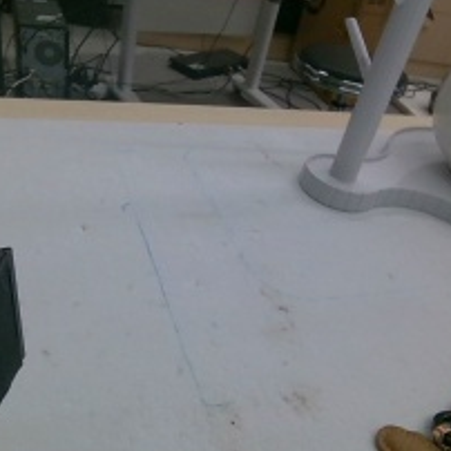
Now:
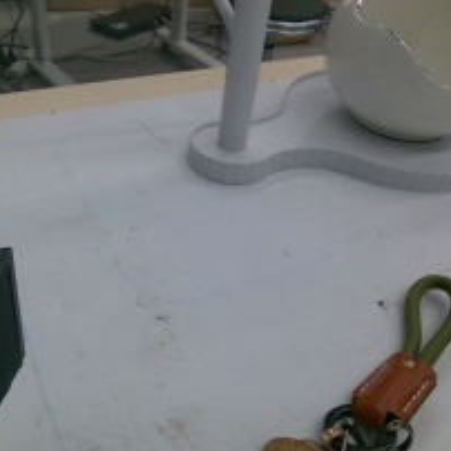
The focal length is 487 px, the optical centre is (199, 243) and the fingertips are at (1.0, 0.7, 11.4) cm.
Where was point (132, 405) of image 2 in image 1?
[260, 374]
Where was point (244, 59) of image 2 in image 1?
[373, 101]
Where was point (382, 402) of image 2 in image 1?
out of view
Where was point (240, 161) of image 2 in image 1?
[352, 191]
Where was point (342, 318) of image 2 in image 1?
[444, 339]
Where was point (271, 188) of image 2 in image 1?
[375, 219]
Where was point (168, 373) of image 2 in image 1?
[290, 355]
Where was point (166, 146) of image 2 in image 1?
[279, 168]
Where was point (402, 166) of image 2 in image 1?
out of view
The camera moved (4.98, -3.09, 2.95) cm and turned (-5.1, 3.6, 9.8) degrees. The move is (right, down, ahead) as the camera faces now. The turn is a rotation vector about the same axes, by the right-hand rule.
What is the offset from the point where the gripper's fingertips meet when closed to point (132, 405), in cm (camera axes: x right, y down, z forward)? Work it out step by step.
Match in image 1: (260, 374)
Lens distortion: small
With the camera's turn undone = (260, 374) rotated by (5.1, -3.6, -9.8) degrees = (246, 319)
Disparity in x = 246 − 132 = 114 px
Pixels from centre = 246 − 199 = 47 px
Depth = (focal length × move right − pixels from centre × move ahead) / disparity = (487 × 4.98 − 47 × 2.95) / 114 = (2425.26 − 138.65) / 114 = 2286.61 / 114 = 20.1 cm
Right of the camera = (x − centre x) × depth / focal length = (132 − 199) × 20.1 / 487 = -2.8 cm
Down from the camera = (y − centre y) × depth / focal length = (405 − 243) × 20.1 / 487 = 6.7 cm
Offset = (right, down, depth) − fingertips = (-2.8, 6.7, 20.1) − (1.0, 0.7, 11.4) = (-3.8, 6.0, 8.7) cm
Between the fingers? no
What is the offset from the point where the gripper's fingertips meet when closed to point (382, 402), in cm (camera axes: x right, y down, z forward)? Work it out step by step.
Match in image 1: out of view, so can't triangulate
Depth by eye ≈ 19.5 cm
Right of the camera = (x − centre x) × depth / focal length = (382 − 199) × 19.5 / 487 = 7.3 cm
Down from the camera = (y − centre y) × depth / focal length = (402 − 243) × 19.5 / 487 = 6.4 cm
Offset = (right, down, depth) − fingertips = (7.3, 6.4, 19.5) − (1.0, 0.7, 11.4) = (6.3, 5.7, 8.1) cm
Between the fingers? no
